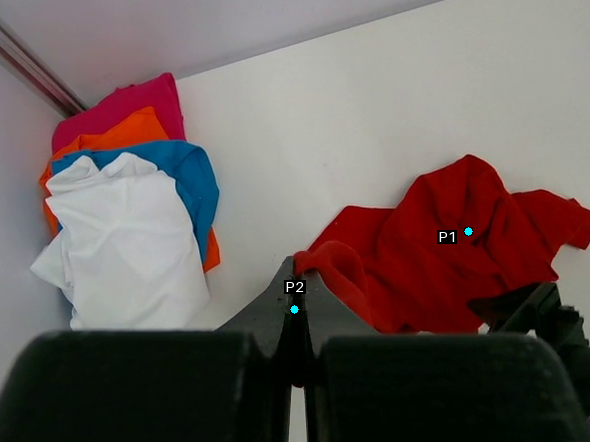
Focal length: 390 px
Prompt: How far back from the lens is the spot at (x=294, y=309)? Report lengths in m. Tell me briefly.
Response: Looks like 0.099 m.

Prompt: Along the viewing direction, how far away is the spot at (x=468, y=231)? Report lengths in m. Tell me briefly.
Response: Somewhere near 0.453 m.

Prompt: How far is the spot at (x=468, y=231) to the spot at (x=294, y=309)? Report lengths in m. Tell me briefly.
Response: Around 0.409 m.

